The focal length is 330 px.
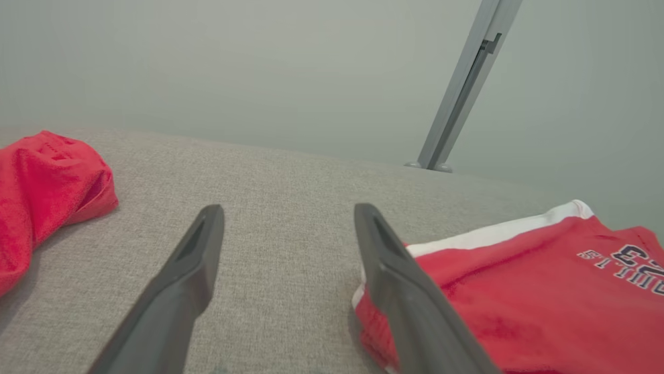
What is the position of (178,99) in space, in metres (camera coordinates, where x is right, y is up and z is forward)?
(-0.289, 0.165, 0.594)

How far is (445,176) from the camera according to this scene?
391 mm

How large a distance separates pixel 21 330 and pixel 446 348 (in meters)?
0.188

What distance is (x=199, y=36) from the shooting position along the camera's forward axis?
54.2cm

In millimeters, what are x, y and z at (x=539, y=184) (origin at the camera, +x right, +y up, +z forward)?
(468, 4, 785)

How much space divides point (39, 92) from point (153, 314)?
741 millimetres

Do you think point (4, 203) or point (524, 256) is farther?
point (524, 256)

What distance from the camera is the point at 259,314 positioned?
0.571 feet

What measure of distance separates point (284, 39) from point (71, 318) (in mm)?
526

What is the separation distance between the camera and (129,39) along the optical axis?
20.82 inches

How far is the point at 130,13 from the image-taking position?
50.9 cm

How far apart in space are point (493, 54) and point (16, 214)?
0.707 meters

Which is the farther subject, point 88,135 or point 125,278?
point 88,135

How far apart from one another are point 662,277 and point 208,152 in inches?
14.97

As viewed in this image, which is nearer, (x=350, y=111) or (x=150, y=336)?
(x=150, y=336)

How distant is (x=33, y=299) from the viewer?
150 millimetres

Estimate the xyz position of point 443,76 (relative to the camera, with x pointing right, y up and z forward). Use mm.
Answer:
(203, 204, 628)

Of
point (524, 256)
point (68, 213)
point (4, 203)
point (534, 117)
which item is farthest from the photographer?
point (534, 117)

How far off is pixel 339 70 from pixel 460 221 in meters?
0.397

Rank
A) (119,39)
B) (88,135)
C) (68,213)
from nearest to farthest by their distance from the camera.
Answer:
1. (68,213)
2. (88,135)
3. (119,39)

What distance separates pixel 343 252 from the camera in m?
0.231

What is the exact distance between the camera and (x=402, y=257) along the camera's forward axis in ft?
0.280

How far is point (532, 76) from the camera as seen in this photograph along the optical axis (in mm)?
653
